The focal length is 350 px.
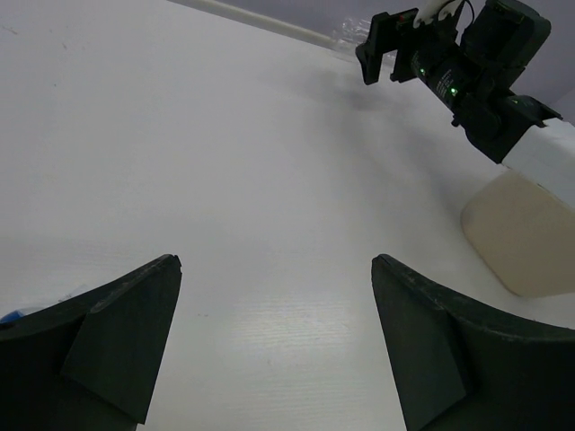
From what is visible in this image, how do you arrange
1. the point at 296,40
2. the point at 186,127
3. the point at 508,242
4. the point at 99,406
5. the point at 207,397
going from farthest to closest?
the point at 296,40 > the point at 508,242 > the point at 186,127 > the point at 207,397 > the point at 99,406

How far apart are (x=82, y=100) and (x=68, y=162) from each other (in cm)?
8.7

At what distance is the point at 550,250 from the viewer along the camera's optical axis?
0.456m

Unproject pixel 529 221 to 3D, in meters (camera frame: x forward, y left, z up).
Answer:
(0.461, -0.317, -0.001)

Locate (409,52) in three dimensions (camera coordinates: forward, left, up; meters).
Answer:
(0.470, -0.160, 0.227)

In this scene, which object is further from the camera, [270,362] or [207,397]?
[270,362]

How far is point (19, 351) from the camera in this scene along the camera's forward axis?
0.061m

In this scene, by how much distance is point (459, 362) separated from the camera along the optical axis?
0.074 m

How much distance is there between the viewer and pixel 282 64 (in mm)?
563

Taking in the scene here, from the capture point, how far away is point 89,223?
35.6cm

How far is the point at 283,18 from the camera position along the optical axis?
0.606 meters

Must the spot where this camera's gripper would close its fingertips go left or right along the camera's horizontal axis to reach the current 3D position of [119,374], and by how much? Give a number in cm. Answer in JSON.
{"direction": "left", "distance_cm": 4.1}

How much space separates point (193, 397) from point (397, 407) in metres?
0.230

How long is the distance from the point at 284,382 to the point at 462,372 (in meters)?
0.324

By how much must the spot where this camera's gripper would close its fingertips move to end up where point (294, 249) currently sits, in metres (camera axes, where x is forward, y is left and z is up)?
(0.282, -0.011, -0.019)

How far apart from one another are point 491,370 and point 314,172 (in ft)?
1.448

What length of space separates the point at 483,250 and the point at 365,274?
0.215 meters

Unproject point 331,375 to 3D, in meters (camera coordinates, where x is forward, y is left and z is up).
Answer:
(0.385, -0.045, -0.171)

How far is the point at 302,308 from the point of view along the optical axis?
0.404m

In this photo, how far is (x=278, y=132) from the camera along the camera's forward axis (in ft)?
1.639

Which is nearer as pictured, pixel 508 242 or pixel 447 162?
pixel 508 242

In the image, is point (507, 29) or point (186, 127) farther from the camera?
point (186, 127)

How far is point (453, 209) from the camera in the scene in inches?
22.48

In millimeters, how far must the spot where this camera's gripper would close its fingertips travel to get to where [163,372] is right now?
245

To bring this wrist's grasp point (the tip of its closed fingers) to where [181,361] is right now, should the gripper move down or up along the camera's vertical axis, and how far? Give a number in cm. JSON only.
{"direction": "down", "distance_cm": 11.9}

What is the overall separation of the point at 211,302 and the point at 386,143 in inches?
15.11

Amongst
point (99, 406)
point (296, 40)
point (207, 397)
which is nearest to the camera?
point (99, 406)
